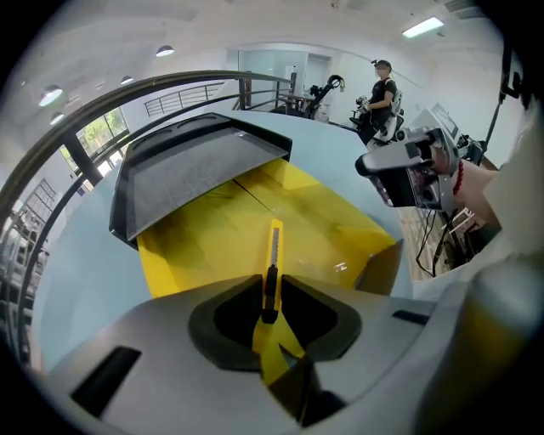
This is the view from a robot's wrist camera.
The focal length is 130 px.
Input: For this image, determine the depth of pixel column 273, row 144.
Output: 170 mm
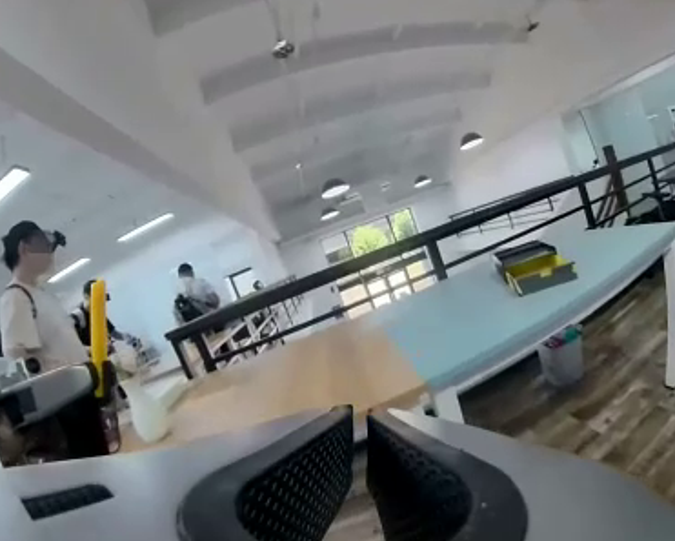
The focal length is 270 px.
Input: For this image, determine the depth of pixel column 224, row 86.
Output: 3112 mm
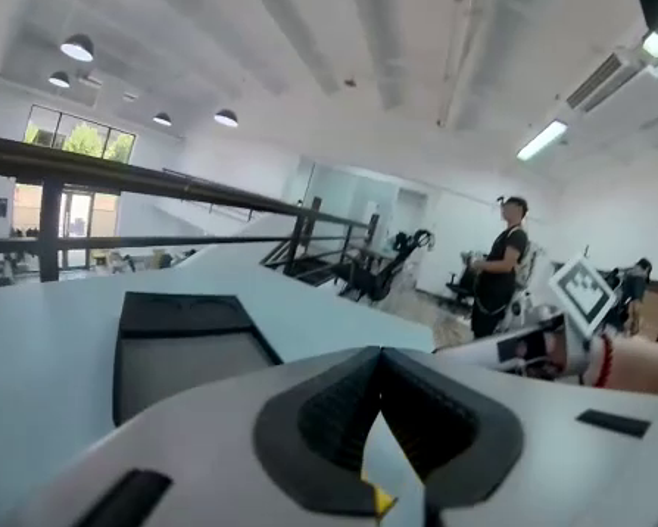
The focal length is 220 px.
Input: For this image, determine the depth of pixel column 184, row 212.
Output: 5915 mm
